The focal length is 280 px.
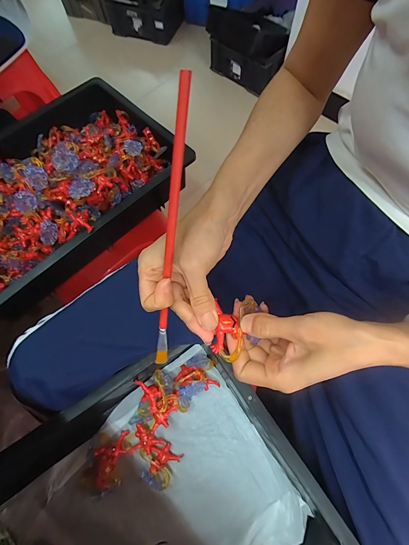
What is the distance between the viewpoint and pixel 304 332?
0.212 metres

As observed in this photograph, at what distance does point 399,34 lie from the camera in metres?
0.174

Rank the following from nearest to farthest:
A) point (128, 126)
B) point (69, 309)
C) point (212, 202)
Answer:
point (212, 202) → point (69, 309) → point (128, 126)

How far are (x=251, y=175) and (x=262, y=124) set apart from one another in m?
0.064

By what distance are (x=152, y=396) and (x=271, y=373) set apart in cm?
22.8

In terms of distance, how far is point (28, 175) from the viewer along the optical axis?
424mm

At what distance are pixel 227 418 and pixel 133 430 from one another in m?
0.140

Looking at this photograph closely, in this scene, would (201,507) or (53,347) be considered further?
(201,507)

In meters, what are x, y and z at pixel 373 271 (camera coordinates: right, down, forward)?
(0.180, -0.002, 0.292)

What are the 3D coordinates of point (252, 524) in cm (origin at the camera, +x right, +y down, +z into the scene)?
(6.4, 33.6, 37.7)

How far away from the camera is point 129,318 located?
0.318 m

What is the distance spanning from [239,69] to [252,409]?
1536 millimetres

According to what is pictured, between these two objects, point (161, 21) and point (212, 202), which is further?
point (161, 21)

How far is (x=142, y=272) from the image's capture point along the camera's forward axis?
24.7 centimetres

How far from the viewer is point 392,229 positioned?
0.909ft

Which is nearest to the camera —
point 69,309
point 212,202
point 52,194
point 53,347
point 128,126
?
point 212,202

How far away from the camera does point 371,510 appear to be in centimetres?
32.9

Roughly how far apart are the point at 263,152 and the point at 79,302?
0.271 metres

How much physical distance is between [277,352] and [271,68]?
1.487 metres

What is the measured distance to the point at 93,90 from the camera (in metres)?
0.584

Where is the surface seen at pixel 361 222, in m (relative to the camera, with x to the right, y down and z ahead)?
(0.167, -0.053, 0.291)

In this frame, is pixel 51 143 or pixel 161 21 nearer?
pixel 51 143

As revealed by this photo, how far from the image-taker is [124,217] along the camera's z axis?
481 millimetres
